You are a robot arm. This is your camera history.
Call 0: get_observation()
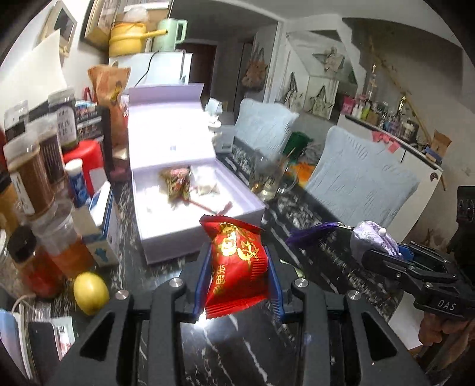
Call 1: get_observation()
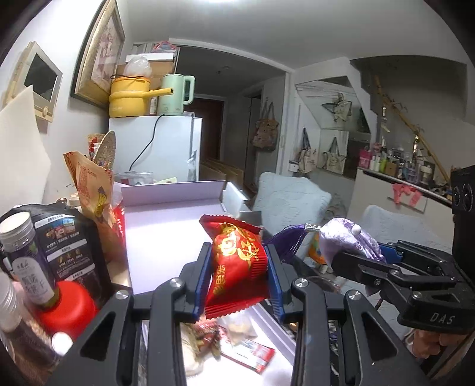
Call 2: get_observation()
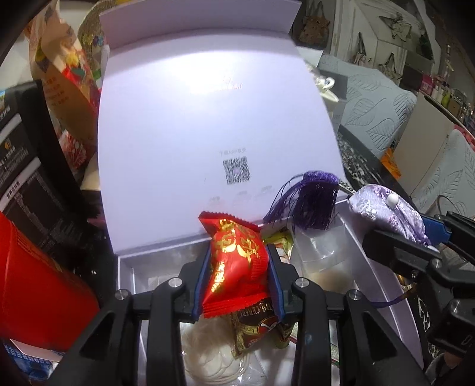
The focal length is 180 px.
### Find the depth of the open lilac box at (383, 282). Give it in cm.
12.1 centimeters

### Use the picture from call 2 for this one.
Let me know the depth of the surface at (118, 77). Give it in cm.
11.8 centimeters

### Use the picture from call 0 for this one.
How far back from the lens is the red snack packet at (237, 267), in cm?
9.5 centimeters

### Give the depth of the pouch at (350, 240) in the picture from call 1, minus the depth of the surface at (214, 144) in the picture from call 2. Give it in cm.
-2.9 centimeters

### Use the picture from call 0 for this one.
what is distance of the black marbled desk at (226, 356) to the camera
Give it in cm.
16.6 centimeters

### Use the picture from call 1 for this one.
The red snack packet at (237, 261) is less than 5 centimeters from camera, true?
no

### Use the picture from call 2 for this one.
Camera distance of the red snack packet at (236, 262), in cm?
9.4 centimeters

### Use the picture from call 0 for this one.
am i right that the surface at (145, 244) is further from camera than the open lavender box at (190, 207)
no

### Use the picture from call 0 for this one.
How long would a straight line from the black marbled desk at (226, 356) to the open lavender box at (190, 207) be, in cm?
29.6 centimeters

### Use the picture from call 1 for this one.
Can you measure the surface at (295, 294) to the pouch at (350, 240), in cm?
6.3 centimeters

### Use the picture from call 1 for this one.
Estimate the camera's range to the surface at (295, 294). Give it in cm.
7.4 centimeters

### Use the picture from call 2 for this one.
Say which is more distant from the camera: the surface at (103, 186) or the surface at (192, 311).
the surface at (103, 186)

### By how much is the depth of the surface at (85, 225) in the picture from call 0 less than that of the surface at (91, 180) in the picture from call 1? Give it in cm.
4.5 centimeters

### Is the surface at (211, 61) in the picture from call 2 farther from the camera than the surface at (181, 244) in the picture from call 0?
no

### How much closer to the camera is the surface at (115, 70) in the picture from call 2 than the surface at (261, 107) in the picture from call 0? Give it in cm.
81.5 centimeters

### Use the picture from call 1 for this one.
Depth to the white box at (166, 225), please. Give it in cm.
35.6 centimeters

